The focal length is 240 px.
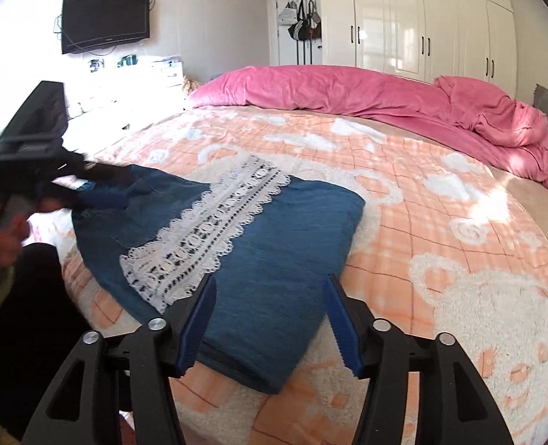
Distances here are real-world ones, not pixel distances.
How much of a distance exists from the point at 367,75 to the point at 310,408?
97.8 centimetres

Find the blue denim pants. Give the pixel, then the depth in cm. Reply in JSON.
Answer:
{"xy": [287, 239], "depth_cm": 21.2}

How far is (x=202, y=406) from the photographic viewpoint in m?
0.119

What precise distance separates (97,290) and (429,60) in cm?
295.9

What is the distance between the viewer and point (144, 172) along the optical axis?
11.59 inches

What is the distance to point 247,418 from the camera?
112mm

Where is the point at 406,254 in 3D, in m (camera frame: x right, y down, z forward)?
(0.134, 0.032, 0.211)

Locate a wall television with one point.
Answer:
(104,20)

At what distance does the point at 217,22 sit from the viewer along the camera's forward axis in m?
1.878

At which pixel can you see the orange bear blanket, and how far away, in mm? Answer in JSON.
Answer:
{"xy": [458, 192], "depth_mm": 315}

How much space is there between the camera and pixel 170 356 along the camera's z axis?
2.33 inches

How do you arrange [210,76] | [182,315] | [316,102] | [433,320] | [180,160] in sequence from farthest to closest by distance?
1. [210,76]
2. [316,102]
3. [180,160]
4. [433,320]
5. [182,315]

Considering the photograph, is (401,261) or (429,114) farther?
(429,114)

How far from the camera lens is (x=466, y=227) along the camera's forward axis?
242mm

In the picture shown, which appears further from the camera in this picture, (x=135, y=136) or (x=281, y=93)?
(x=281, y=93)

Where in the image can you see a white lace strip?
(206,230)

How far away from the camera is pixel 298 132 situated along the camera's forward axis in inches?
21.43

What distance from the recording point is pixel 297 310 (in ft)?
0.513

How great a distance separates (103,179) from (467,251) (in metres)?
0.369

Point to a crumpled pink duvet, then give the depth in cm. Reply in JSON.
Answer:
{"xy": [382, 90], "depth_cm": 69.2}

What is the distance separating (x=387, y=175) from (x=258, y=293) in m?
0.306

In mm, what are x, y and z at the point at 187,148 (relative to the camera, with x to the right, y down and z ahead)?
(-189, -164, 476)
